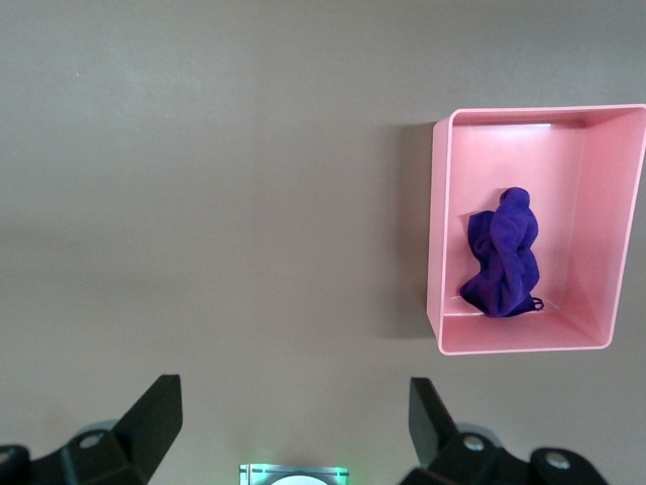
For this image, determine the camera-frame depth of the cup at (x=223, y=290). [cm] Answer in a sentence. I can't tell, because I don't see any cup.
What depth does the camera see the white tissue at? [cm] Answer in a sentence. This image doesn't seem to have a white tissue in it.
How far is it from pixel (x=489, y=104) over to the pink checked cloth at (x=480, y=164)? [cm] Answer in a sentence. I'd need a view that shows the pink checked cloth, and this one doesn't.
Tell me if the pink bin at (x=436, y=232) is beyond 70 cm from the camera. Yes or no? no
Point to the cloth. (x=506, y=257)
